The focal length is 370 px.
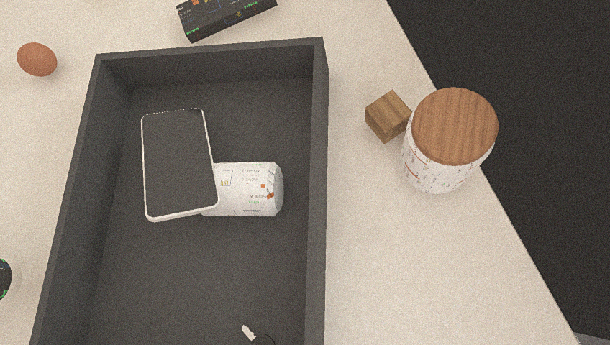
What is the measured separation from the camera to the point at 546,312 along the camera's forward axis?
379 millimetres

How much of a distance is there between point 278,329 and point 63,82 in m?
0.498

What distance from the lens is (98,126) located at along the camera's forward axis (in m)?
0.471

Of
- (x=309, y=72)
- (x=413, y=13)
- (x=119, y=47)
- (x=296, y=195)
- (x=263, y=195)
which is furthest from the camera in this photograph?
(x=413, y=13)

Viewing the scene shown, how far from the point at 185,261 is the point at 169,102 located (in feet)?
0.749

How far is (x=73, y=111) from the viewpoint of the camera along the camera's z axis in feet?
1.822

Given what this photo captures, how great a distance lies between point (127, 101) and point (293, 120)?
246 millimetres

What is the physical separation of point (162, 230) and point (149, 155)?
0.108 metres

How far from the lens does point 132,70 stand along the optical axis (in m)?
0.500

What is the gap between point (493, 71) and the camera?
0.684 m

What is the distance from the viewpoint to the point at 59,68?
58.5 centimetres

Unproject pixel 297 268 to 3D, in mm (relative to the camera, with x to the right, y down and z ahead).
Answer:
(-9, 113, 430)

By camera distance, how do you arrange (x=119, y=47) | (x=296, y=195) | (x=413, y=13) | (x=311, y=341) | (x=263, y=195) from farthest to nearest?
(x=413, y=13)
(x=119, y=47)
(x=296, y=195)
(x=263, y=195)
(x=311, y=341)

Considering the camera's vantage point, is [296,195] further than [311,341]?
Yes

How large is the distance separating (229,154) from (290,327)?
9.01 inches

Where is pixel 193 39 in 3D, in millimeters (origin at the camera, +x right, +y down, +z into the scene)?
(-167, -198, 549)

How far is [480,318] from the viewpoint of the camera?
387 mm

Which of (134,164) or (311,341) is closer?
(311,341)

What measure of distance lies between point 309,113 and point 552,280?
0.666 m

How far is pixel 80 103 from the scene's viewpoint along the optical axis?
557mm

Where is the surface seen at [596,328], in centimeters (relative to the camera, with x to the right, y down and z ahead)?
(54.1, 28.9, 68.1)

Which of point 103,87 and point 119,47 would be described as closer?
point 103,87

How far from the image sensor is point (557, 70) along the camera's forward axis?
0.522 meters
